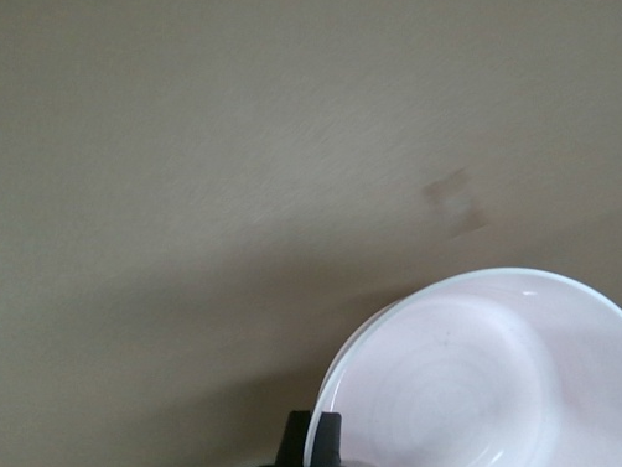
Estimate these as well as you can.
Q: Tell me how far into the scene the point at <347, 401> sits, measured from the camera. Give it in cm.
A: 18.3
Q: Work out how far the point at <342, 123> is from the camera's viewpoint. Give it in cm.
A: 21.7
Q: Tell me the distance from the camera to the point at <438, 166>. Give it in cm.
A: 21.8
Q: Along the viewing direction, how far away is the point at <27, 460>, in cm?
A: 22.0
